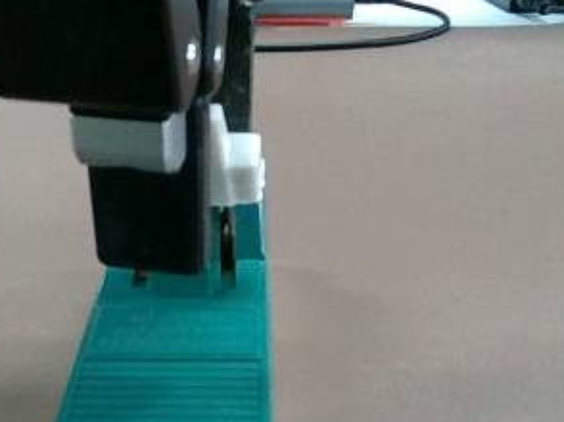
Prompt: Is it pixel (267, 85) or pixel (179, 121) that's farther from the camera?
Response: pixel (267, 85)

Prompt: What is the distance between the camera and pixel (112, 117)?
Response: 13.0 cm

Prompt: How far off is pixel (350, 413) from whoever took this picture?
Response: 19.0 cm

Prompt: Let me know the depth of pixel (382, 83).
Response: 47.0 cm

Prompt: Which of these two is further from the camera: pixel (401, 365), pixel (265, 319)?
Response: pixel (401, 365)

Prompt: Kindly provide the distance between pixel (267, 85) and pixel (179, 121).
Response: 33.7 cm

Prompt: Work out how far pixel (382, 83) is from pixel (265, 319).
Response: 32.0 cm

